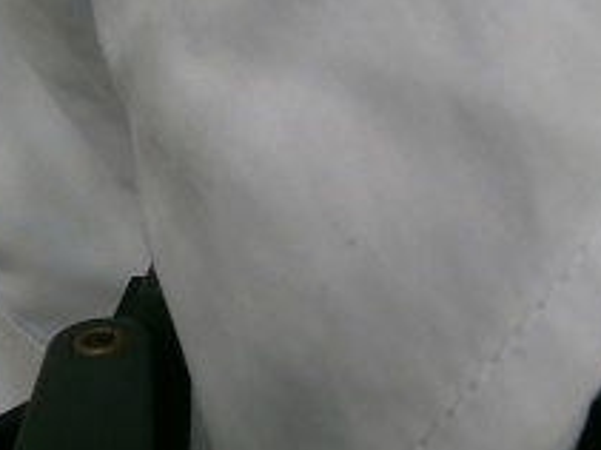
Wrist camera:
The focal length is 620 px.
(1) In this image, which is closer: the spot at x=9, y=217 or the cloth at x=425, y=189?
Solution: cloth at x=425, y=189
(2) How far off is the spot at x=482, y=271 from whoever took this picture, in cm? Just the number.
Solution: 5.6
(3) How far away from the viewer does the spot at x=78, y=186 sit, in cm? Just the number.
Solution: 11.2
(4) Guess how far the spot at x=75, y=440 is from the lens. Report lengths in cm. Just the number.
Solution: 5.8
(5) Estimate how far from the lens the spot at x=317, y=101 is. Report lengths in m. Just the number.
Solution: 0.061
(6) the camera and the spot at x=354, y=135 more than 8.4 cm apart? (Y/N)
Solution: N.
